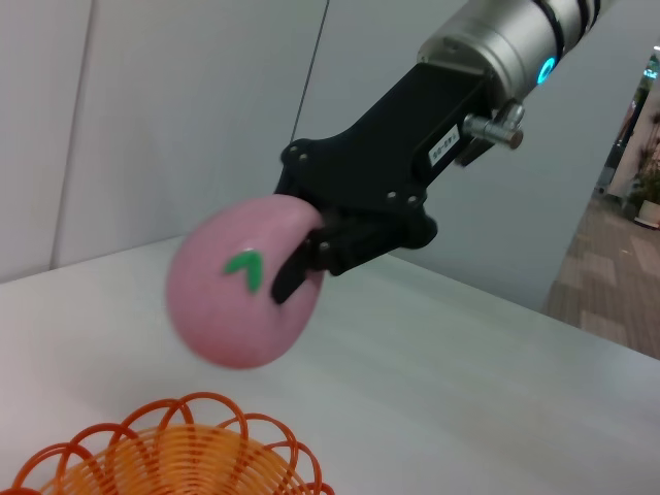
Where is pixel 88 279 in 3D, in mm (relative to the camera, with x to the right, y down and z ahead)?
(-196, 25, 528)

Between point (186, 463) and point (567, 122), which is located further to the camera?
point (567, 122)

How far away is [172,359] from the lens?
17.57 inches

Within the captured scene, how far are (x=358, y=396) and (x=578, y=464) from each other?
166 millimetres

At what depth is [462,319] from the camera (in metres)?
0.681

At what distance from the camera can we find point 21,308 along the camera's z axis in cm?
45.6

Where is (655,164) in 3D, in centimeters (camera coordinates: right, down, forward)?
(244.4, -63.3, 467.3)

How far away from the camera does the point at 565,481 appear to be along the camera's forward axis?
17.15 inches

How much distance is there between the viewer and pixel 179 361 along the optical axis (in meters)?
0.446

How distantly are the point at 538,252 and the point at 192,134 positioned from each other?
45.8 cm

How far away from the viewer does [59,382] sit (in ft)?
1.269

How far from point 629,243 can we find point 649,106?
1060 millimetres

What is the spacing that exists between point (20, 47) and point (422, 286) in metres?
0.490

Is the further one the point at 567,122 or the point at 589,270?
the point at 589,270

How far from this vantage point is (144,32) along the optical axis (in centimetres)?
52.4

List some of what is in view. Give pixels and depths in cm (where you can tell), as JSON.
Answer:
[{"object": "peach", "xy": [245, 284]}, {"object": "pale wall", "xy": [156, 114], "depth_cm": 57.6}]

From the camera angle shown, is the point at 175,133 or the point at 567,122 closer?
the point at 175,133

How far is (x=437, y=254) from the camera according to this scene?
844 mm
